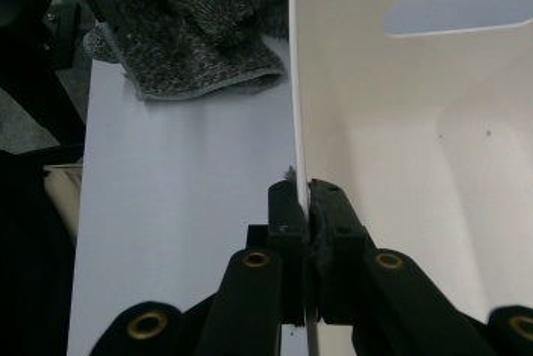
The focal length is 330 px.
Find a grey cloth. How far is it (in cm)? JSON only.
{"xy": [193, 50], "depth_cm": 25.1}
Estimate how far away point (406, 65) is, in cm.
21.1
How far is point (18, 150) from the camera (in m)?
1.064
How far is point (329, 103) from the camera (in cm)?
23.0
